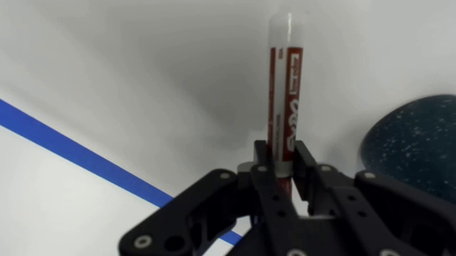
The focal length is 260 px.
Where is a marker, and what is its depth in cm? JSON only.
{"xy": [287, 23], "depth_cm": 13.5}
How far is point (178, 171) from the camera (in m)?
0.233
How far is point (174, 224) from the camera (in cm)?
9.0
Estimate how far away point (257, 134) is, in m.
0.206
